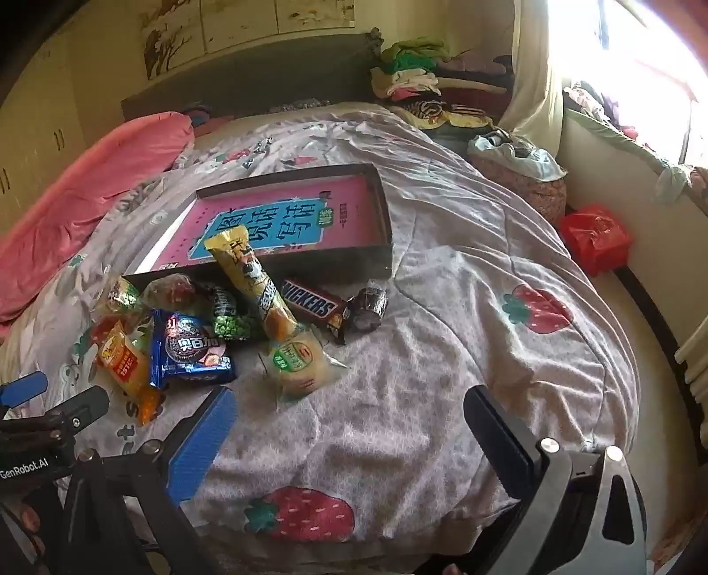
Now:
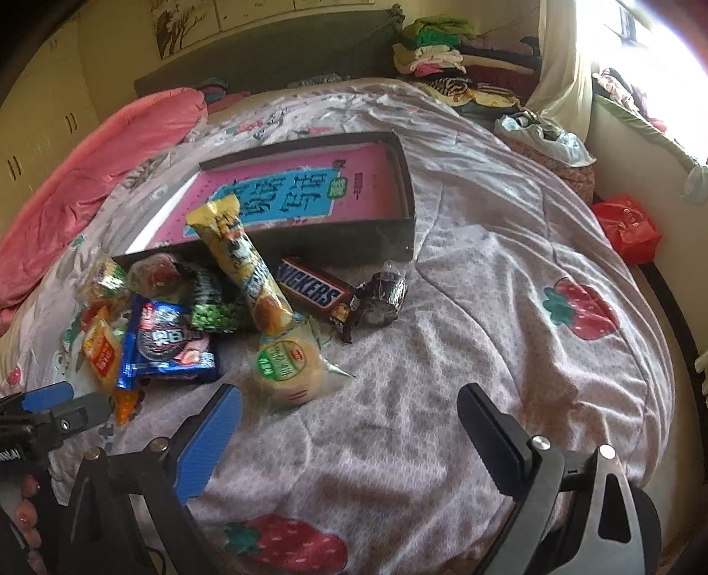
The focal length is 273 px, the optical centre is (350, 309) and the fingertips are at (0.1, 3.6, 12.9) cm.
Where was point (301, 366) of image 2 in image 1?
[309, 361]
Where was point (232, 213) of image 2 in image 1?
[244, 240]
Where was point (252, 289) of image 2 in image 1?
[264, 303]
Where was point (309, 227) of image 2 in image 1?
[304, 252]
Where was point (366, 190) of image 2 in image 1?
[350, 219]
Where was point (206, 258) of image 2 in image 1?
[219, 278]
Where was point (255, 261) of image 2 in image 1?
[266, 281]
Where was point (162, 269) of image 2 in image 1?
[180, 287]
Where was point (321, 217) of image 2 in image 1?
[313, 244]
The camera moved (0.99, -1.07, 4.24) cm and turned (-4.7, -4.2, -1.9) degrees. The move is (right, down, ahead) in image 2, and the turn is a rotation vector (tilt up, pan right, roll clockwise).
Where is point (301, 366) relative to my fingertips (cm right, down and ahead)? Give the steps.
Match in image 1: (309, 361)
Lens distortion: small
Corrected for the turn = (309, 361) rotated by (4.7, 4.2, 1.9) degrees = (328, 337)
Disparity in y = 337 − 366 = -29 px
Pixels from centre = 337 − 309 = 28 px
Depth = (focal length × move down − pixels from centre × move ahead) / disparity = (273 × (-1.07) − 28 × 4.24) / (-29) = (-292.11 − 118.72) / (-29) = -410.83 / (-29) = 14.2 cm
Right of the camera = (x − centre x) × depth / focal length = (301 − 350) × 14.2 / 273 = -2.5 cm
Down from the camera = (y − centre y) × depth / focal length = (366 − 309) × 14.2 / 273 = 3.0 cm
From the fingertips = (right, down, depth) − fingertips = (-2.5, 3.0, 14.2) − (0.1, 3.6, 12.9) = (-2.6, -0.6, 1.3) cm
Between the fingers? maybe
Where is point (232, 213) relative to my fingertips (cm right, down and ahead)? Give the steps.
Match in image 1: (244, 240)
Lens distortion: too large to triangulate
Estimated depth ≈ 16.4 cm
Right of the camera ≈ -8.0 cm
Down from the camera ≈ -6.5 cm
From the fingertips = (right, down, depth) − fingertips = (-8.0, -6.5, 16.4) − (0.1, 3.6, 12.9) = (-8.1, -10.1, 3.5) cm
Between the fingers? no
